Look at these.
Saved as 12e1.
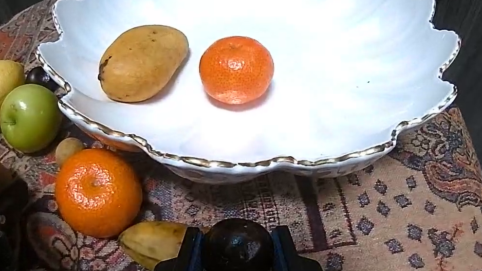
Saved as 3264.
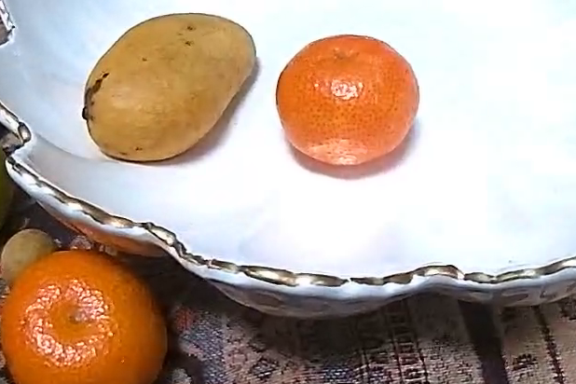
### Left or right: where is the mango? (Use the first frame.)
left

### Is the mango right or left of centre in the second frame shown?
left

